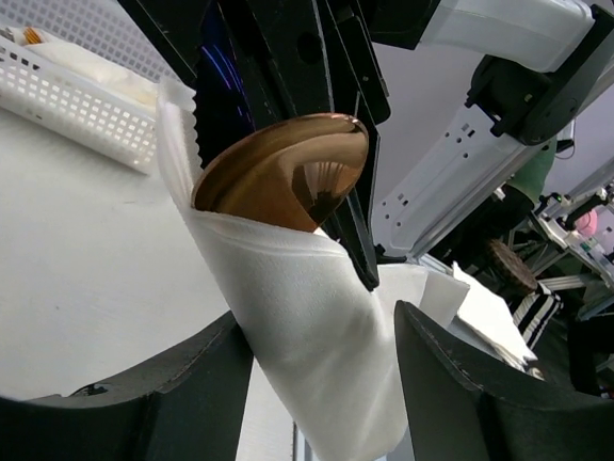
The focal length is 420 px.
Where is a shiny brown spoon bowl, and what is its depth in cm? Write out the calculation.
Location: (278, 172)
Edge pixels: (269, 224), (291, 119)
Size in pixels = sqrt((291 - 269)^2 + (224 - 119)^2) = 107 px
Actual size: about 2.8 cm
Depth = focal length * actual size / size in pixels = 420 * 2.8 / 107 = 11.0 cm
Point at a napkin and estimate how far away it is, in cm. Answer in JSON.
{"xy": [306, 310], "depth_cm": 12.5}
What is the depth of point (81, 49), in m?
0.594
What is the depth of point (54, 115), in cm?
49.6
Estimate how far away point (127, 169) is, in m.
0.558
